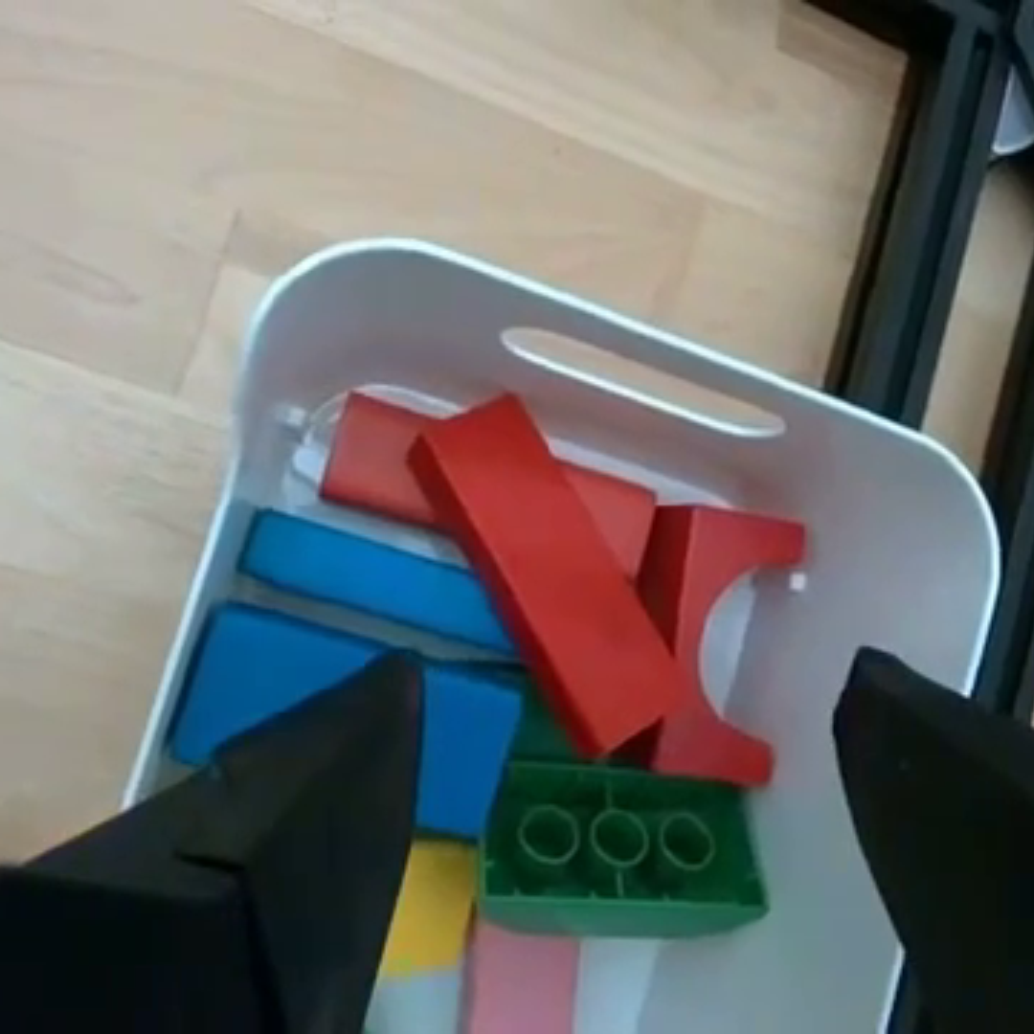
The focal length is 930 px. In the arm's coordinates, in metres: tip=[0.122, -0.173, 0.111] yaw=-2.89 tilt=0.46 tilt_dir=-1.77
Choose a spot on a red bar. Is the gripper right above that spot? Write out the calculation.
Red bar: pixel (486, 472)
Spot straight below the gripper: (515, 630)
Error right in the image ≈ -0.006 m
Error up in the image ≈ 0.033 m
Image right, in the arm's axes = (cos(yaw), sin(yaw)) = (cos(-2.89), sin(-2.89)) = (-0.969, -0.249)
Image up, in the arm's axes = (-sin(yaw), cos(yaw)) = (0.249, -0.969)
Move = error right × image right + error up × image up = -0.006 × (-0.969, -0.249) + 0.033 × (0.249, -0.969) = (0.014, -0.030) m
New position = tip + move = (0.122, -0.173) + (0.014, -0.030) = (0.136, -0.203) m
Length of the move = √(0.014² + (-0.030)²) = 0.033 m
Lined up (within 0.02 m)? 0.033 ≥ 0.02, so no
